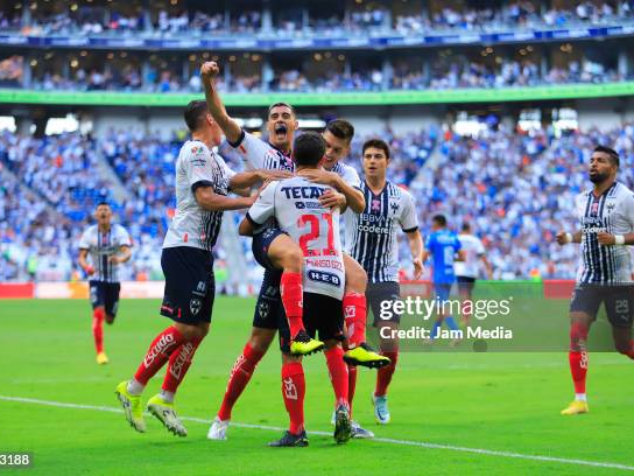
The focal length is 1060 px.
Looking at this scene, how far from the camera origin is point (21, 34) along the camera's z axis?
6086cm

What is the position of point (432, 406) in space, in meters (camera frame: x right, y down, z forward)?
(1.32, 1.92, 12.13)

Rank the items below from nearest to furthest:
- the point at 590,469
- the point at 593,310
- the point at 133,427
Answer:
the point at 590,469, the point at 133,427, the point at 593,310

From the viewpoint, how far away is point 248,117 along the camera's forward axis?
6360cm

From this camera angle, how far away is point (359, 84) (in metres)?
62.5

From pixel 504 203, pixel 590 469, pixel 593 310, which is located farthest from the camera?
pixel 504 203

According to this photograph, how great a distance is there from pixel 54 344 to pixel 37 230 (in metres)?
30.2

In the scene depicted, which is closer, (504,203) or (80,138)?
(504,203)

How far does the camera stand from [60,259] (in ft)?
158

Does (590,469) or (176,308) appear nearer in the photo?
(590,469)

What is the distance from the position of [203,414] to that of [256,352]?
228 centimetres

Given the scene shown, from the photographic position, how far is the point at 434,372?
16387mm

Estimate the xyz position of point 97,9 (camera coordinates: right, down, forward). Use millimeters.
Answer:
(-13235, -13727, 63724)

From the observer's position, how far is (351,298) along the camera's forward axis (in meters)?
9.30

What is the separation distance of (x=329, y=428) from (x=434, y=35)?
52120 mm

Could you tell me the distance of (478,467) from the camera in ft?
25.7

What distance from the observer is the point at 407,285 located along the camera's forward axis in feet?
99.8

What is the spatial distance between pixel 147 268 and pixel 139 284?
5.90 ft

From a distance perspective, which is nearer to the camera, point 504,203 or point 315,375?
point 315,375

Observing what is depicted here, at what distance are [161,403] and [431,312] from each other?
507 inches

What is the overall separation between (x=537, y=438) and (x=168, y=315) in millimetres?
3508

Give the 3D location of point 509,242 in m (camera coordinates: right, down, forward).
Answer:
(8.53, 0.18, 47.03)

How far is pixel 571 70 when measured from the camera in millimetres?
59303
